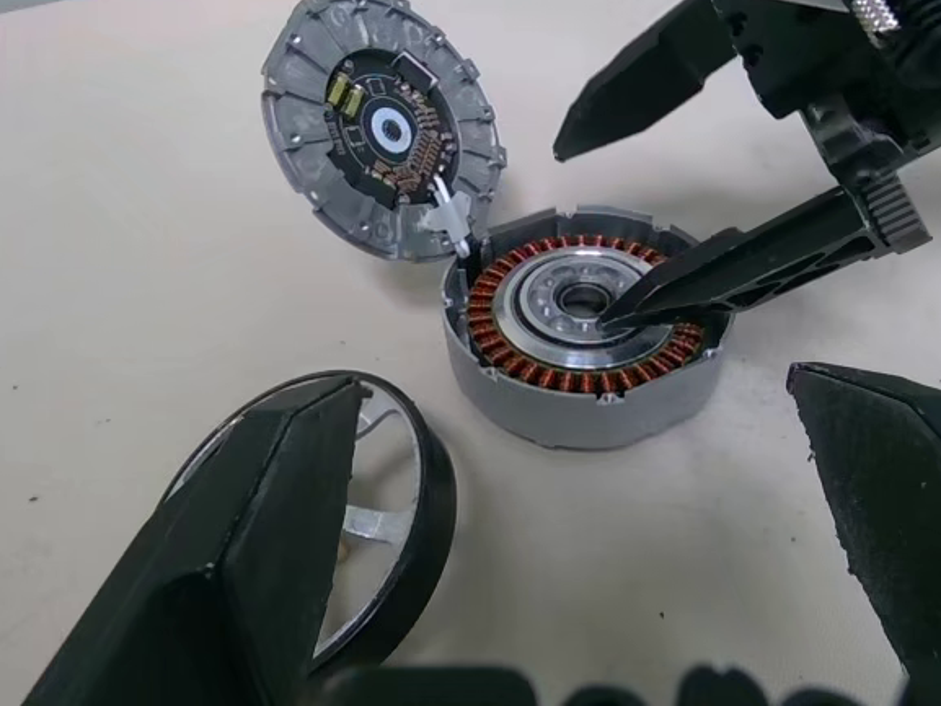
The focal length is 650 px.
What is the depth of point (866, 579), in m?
0.083
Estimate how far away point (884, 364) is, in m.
0.210
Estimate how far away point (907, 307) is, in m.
0.226
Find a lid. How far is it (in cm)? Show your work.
Pixel: (377, 111)
Edges: (283, 28), (483, 228)
Span in pixels = sqrt((483 - 283)^2 + (228 - 28)^2) = 283 px
Physical span: about 8.7 cm
Depth = focal length * physical span / span in pixels = 650 * 8.7 / 283 = 20.0 cm
